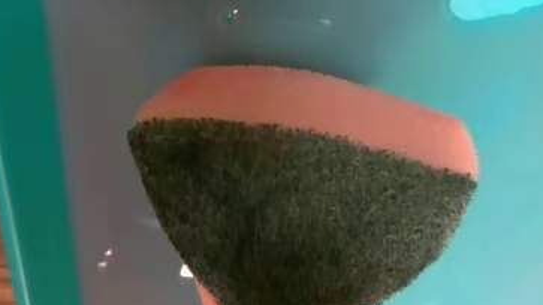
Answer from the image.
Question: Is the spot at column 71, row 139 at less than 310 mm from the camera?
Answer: Yes.

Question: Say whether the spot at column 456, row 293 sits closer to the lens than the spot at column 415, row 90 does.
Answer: No.

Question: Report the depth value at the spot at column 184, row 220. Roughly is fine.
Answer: 86 mm.

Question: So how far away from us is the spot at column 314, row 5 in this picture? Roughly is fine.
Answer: 124 mm.

